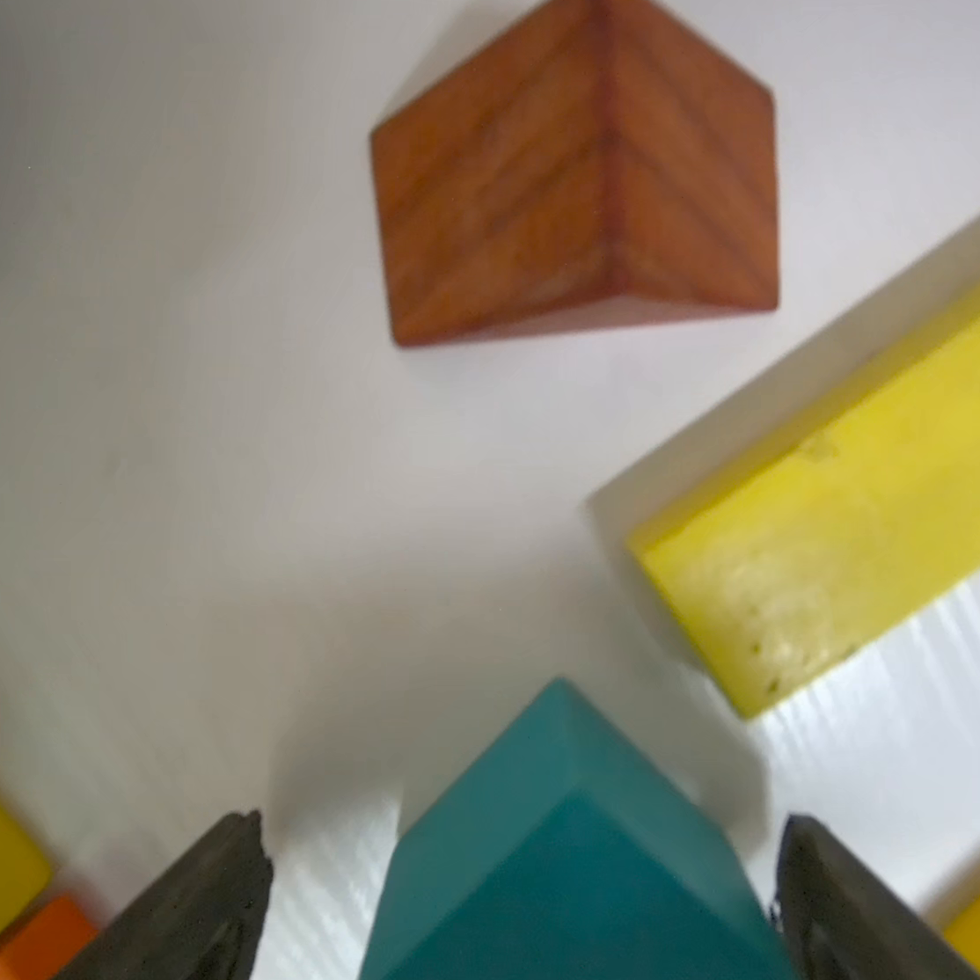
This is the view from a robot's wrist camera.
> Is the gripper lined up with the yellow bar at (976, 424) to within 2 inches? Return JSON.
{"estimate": false}
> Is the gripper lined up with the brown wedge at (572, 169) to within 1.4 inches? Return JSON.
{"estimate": false}
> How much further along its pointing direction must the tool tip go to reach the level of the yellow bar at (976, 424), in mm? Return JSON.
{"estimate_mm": 13}
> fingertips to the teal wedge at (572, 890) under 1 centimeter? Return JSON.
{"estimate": false}
